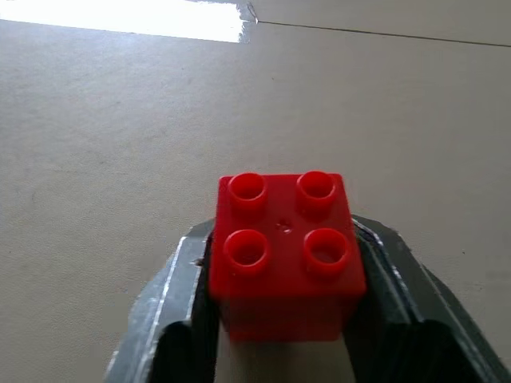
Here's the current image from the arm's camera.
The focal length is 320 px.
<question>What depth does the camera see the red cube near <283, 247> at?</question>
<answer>67 millimeters</answer>
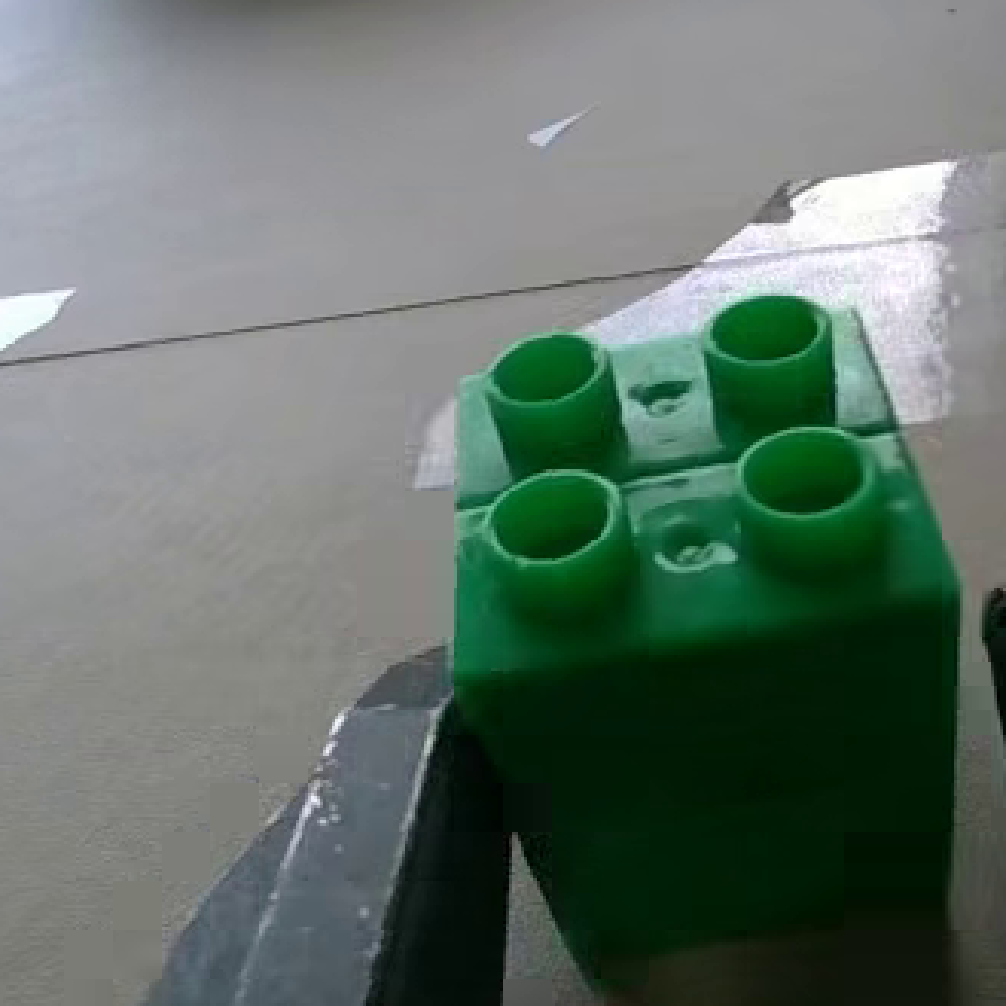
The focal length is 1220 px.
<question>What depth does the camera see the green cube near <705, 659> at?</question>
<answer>75 millimeters</answer>
